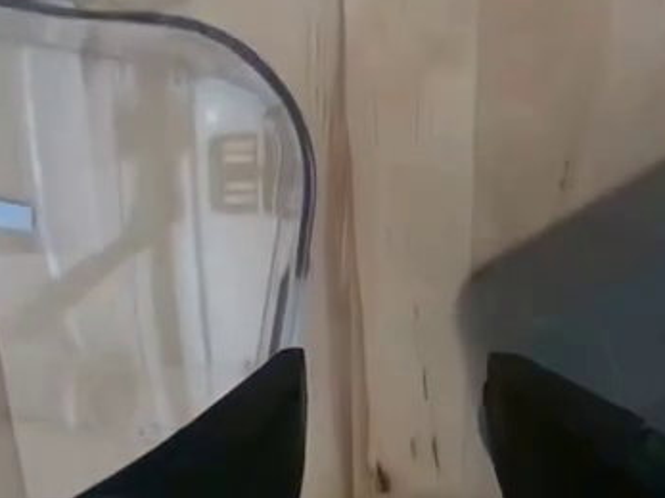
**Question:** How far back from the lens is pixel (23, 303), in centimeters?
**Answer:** 24.3 centimeters

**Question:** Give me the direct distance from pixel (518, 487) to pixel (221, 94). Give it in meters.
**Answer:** 0.177 meters

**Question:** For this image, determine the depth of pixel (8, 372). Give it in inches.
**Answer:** 9.8 inches

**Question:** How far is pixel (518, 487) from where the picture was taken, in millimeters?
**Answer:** 90 millimeters

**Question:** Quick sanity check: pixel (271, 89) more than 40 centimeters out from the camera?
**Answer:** no

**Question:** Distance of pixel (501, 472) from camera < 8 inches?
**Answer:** yes

